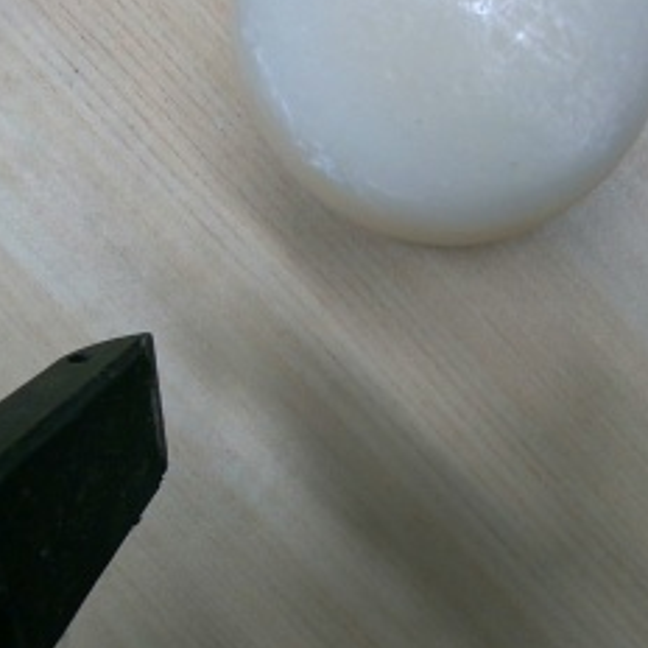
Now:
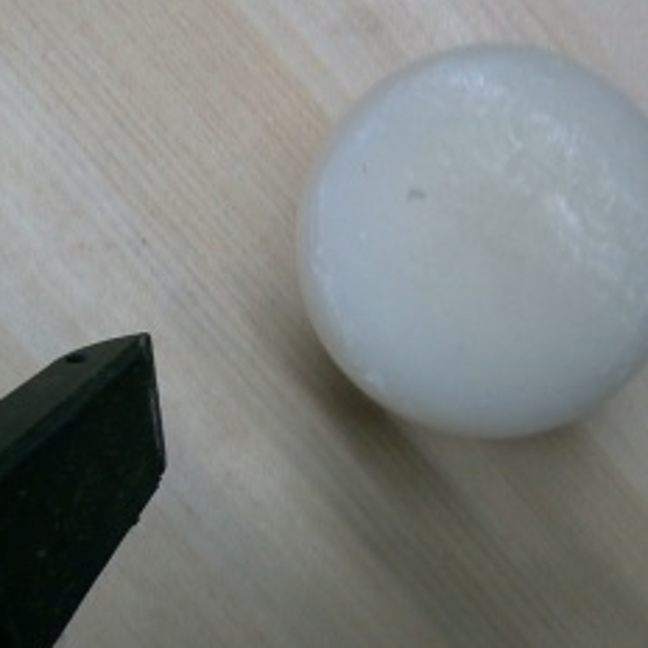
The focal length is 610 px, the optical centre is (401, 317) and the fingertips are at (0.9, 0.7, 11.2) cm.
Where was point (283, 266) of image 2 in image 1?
[232, 93]
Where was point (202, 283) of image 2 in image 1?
[144, 115]
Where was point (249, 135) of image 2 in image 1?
out of view
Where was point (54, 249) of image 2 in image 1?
out of view
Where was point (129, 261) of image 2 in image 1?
[62, 93]
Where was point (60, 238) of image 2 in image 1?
out of view
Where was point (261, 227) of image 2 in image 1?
[205, 49]
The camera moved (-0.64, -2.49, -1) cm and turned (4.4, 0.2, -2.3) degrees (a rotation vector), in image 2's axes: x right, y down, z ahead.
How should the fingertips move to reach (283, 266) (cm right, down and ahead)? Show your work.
Same point in image 1: (232, 93)
Lens distortion: small
Corrected for the turn = (232, 93) rotated by (-4.4, -0.2, 2.3) degrees = (242, 138)
Shift in y = 138 - 266 = -128 px
Pixels from centre = 138 - 317 = -179 px
Depth = (focal length * move down - pixels from centre * move ahead) / shift = (610 * (-2.49) - (-179) * (-1)) / (-128) = (-1518.9 - 179) / (-128) = -1697.9 / (-128) = 13.3 cm
Right of the camera = (x - centre x) * depth / focal length = (283 - 401) * 13.3 / 610 = -2.6 cm
Down from the camera = (y - centre y) * depth / focal length = (266 - 317) * 13.3 / 610 = -1.1 cm
Offset = (right, down, depth) - fingertips = (-2.6, -1.1, 13.3) - (0.9, 0.7, 11.2) = (-3.5, -1.8, 2.1) cm
Between the fingers? no
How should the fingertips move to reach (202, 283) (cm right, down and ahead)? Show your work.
Same point in image 1: (144, 115)
Lens distortion: small
Corrected for the turn = (144, 115) rotated by (-4.4, -0.2, 2.3) degrees = (155, 156)
Shift in y = 156 - 283 = -127 px
Pixels from centre = 156 - 317 = -161 px
Depth = (focal length * move down - pixels from centre * move ahead) / shift = (610 * (-2.49) - (-161) * (-1)) / (-127) = (-1518.9 - 161) / (-127) = -1679.9 / (-127) = 13.2 cm
Right of the camera = (x - centre x) * depth / focal length = (202 - 401) * 13.2 / 610 = -4.3 cm
Down from the camera = (y - centre y) * depth / focal length = (283 - 317) * 13.2 / 610 = -0.7 cm
Offset = (right, down, depth) - fingertips = (-4.3, -0.7, 13.2) - (0.9, 0.7, 11.2) = (-5.2, -1.4, 2.0) cm
Between the fingers? no
